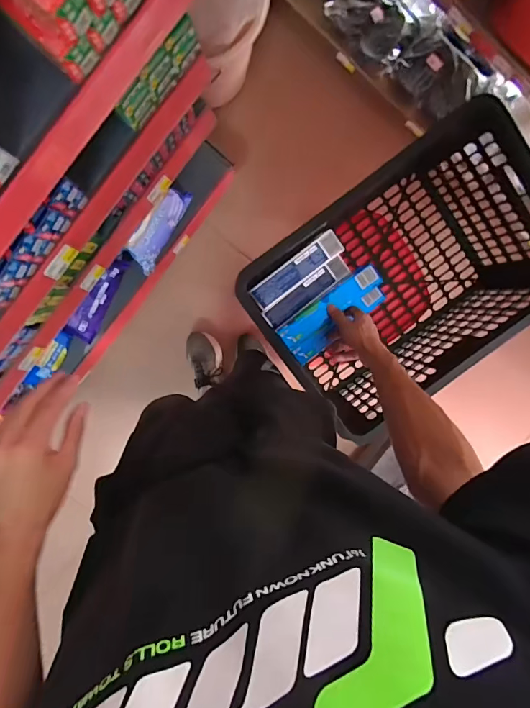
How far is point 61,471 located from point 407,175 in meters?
0.842

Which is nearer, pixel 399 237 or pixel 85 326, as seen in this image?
pixel 399 237

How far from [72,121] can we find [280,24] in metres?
0.883

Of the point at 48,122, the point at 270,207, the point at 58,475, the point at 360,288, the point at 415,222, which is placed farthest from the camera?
the point at 270,207

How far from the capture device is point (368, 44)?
43.03 inches

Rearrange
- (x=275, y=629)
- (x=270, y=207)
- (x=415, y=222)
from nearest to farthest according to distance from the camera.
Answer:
(x=275, y=629), (x=415, y=222), (x=270, y=207)

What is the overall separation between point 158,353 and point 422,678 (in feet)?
4.083

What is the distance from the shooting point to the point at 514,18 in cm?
76.2

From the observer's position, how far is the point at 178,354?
136.1 centimetres

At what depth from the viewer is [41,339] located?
87.3 centimetres

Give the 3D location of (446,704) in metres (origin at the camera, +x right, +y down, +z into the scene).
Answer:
(0.068, 0.131, 0.151)

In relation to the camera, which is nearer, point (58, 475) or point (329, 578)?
point (329, 578)

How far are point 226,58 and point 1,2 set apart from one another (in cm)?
67.9

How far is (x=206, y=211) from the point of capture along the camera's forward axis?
1204 millimetres

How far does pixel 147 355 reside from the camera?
130.8 cm

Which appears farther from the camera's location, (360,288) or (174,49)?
(360,288)

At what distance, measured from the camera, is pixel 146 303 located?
4.157 ft

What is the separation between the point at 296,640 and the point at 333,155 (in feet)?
4.420

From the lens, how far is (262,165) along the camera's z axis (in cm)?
126.2

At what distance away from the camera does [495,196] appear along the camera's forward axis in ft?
2.406

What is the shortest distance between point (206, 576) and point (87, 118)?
51.1cm

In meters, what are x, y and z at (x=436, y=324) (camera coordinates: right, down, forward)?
(0.369, -0.064, 0.875)

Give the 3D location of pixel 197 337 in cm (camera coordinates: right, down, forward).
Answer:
(-21.2, -5.0, 127.5)
